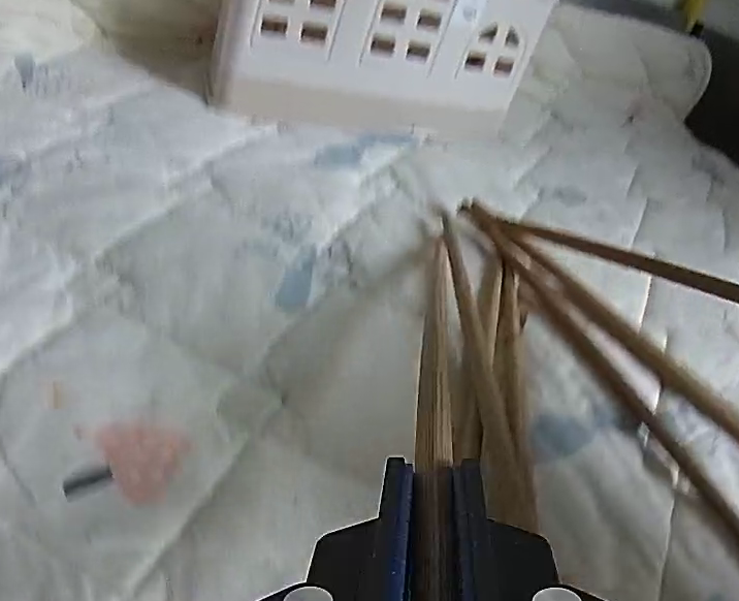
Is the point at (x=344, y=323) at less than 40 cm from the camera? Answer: yes
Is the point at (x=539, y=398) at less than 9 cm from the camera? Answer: no
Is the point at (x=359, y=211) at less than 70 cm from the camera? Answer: yes
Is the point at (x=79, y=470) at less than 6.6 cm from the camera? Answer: no
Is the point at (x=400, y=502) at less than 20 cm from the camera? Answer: yes
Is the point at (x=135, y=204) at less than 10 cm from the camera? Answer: no
